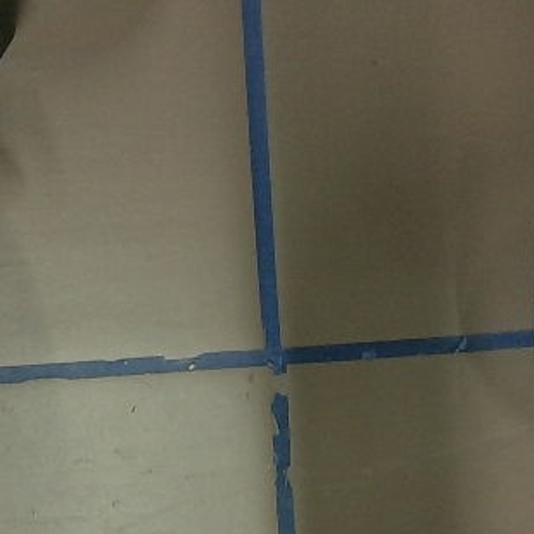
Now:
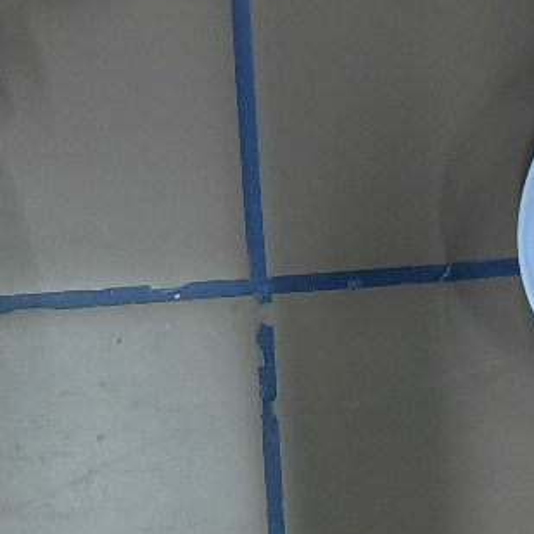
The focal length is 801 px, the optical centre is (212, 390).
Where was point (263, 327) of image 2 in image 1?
[277, 396]
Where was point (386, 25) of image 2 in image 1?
[404, 98]
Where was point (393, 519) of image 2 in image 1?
out of view
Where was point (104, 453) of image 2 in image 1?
[118, 518]
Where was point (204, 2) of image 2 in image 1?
[219, 75]
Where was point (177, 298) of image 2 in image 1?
[191, 368]
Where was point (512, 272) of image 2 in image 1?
[527, 344]
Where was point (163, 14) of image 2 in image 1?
[176, 87]
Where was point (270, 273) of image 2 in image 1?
[284, 345]
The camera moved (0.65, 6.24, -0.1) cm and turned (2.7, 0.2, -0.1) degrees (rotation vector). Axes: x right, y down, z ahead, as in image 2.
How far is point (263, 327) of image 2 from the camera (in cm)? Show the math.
Match in image 1: (277, 396)
Lens distortion: small
Without the rotation = (277, 396) rotated by (-2.7, -0.2, 0.1) degrees = (274, 434)
Disparity in y = 434 - 327 = 107 px
Pixels from centre = 434 - 390 = 44 px
Depth = (focal length * move down - pixels from centre * move ahead) / disparity = (801 * 6.24 - 44 * (-0.1)) / 107 = (4998.24 - (-4.4)) / 107 = 5002.64 / 107 = 46.8 cm
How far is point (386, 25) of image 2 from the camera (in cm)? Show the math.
Match in image 1: (404, 98)
Lens distortion: small
Without the rotation = (404, 98) rotated by (-2.7, -0.2, 0.1) degrees = (399, 141)
Disparity in y = 141 - 25 = 116 px
Pixels from centre = 141 - 390 = -249 px
Depth = (focal length * move down - pixels from centre * move ahead) / disparity = (801 * 6.24 - (-249) * (-0.1)) / 116 = (4998.24 - 24.9) / 116 = 4973.34 / 116 = 42.9 cm
